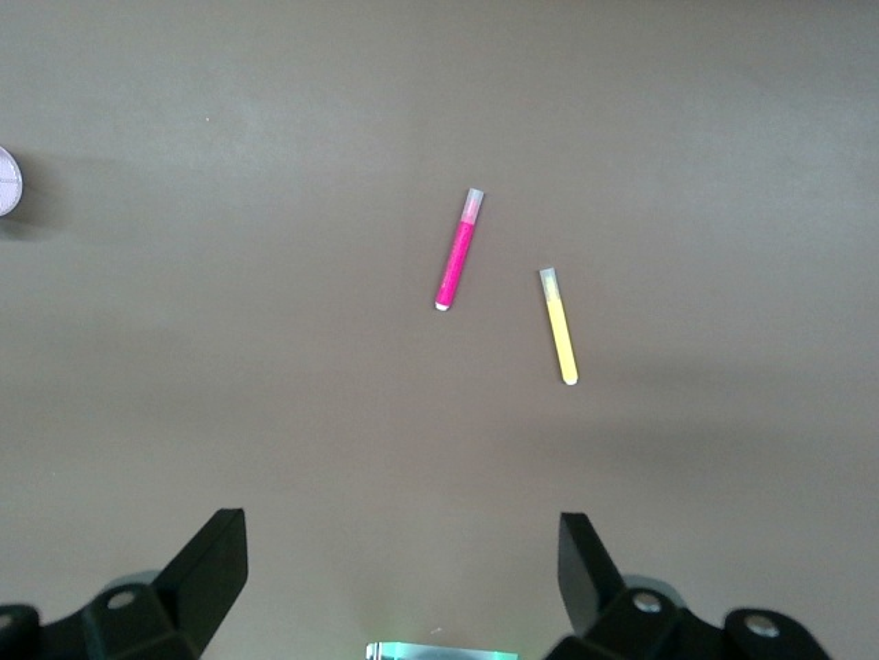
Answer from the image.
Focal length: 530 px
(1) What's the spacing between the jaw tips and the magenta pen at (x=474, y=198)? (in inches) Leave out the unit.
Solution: 17.7
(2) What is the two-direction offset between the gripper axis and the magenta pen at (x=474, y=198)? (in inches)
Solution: right 1.9, then up 6.0
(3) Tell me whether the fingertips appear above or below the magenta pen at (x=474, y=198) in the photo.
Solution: below
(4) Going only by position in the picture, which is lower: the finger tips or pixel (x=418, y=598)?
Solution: pixel (x=418, y=598)
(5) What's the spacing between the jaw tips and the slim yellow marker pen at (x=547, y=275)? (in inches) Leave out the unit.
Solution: 17.6
